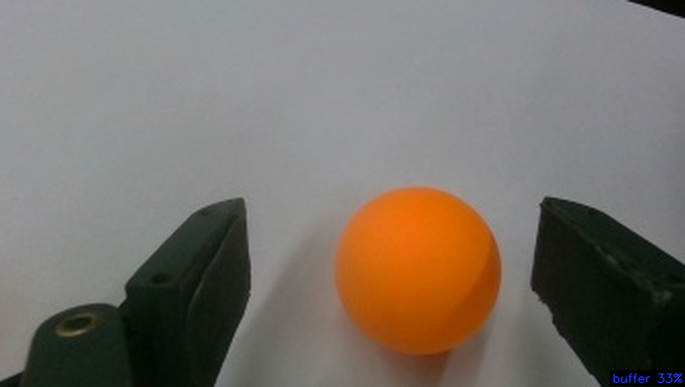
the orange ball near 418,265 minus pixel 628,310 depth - 0.024 metres
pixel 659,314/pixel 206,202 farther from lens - pixel 206,202
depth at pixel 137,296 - 0.064 metres
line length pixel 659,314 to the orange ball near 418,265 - 0.042 metres
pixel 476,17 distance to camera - 0.231 metres
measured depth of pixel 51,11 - 0.203 metres
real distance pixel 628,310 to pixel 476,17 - 0.199 metres
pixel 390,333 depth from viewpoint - 0.098 metres
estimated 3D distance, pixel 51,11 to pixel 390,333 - 0.211 metres
